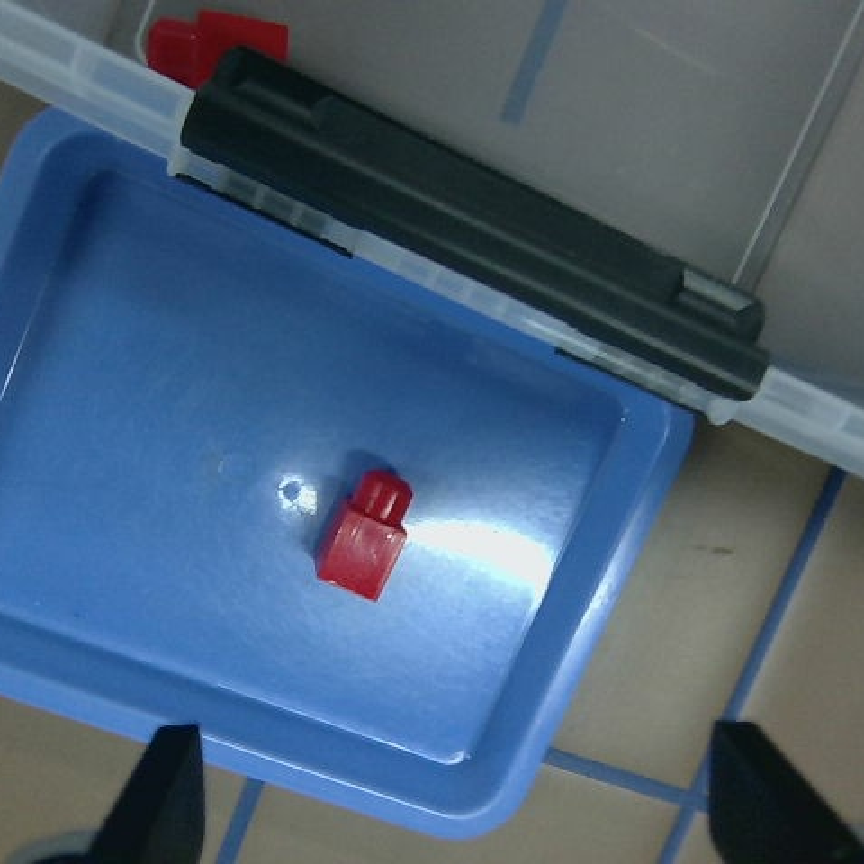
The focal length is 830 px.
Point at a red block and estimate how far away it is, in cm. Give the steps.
Position in the image: (366, 535)
Edges: (344, 588), (392, 472)
Size in the image = sqrt((392 - 344)^2 + (588 - 472)^2) = 126 px
Actual size: about 6.1 cm
Distance from the camera = focal length * actual size / size in the image = 830 * 6.1 / 126 = 40.2 cm
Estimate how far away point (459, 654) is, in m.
0.44
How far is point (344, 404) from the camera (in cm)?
41.0
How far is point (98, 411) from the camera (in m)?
0.40
